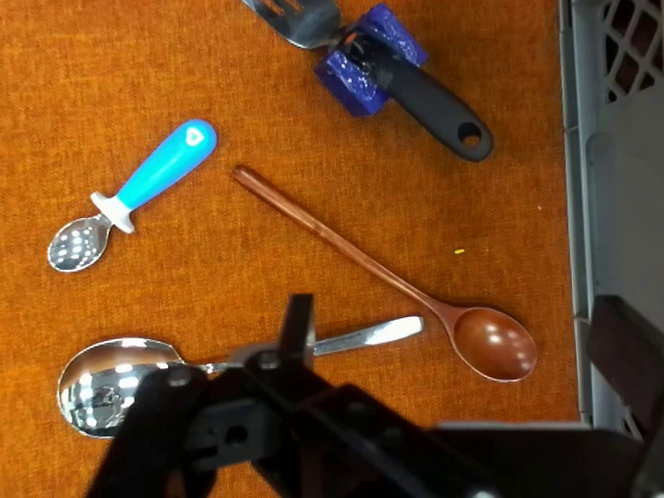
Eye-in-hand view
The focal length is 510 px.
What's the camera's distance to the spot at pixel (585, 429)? 9.4 cm
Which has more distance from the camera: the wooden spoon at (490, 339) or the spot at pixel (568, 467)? the wooden spoon at (490, 339)
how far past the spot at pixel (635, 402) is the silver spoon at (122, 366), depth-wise 18.8 cm
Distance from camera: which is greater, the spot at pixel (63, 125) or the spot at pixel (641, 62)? the spot at pixel (63, 125)
